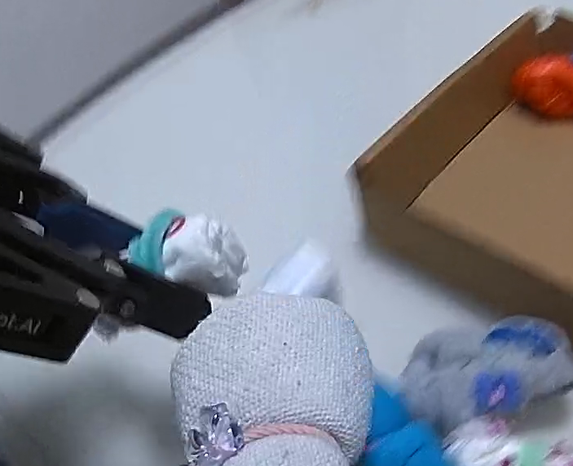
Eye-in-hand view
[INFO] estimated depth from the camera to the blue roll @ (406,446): 18.1 centimeters
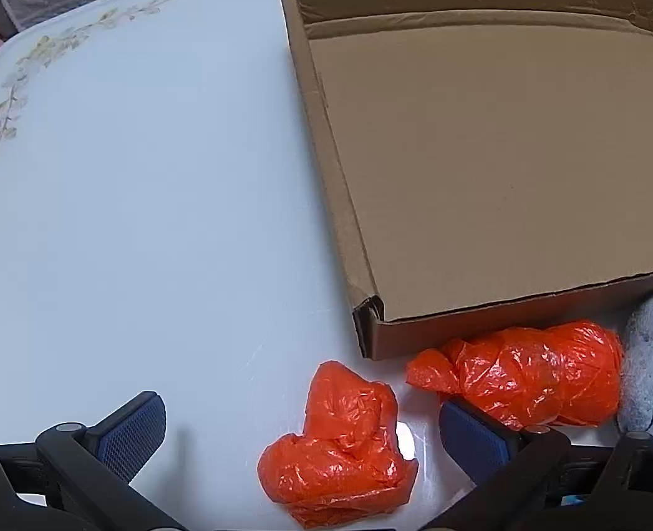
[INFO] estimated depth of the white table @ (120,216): 21.9 centimeters
